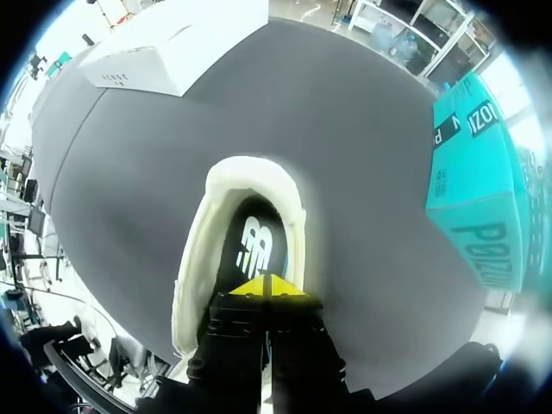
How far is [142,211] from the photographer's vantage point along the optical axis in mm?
188

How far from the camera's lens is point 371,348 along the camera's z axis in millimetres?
169

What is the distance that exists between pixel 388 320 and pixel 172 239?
29.6cm

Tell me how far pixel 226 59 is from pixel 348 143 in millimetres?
239

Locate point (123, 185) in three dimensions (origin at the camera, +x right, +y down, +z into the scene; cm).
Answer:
(-20.4, -3.2, 19.2)

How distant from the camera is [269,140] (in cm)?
20.2

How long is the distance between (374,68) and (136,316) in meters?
0.58

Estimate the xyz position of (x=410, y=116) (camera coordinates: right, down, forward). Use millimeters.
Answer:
(246, -162, 219)

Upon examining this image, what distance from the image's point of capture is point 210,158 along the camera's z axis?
0.20 metres

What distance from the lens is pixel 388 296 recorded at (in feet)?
0.59

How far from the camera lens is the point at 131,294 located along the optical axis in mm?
172

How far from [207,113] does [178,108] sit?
0.05 metres

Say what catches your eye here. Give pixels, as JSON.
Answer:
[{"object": "white collar", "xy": [252, 171]}, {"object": "teal box", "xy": [476, 177]}, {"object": "dark insole", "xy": [252, 246]}]

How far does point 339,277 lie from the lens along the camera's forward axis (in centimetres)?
18.3

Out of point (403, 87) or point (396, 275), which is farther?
point (403, 87)

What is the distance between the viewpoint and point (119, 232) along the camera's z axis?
0.18 metres

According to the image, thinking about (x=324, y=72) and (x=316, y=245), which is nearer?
(x=316, y=245)

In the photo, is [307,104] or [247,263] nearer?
[247,263]
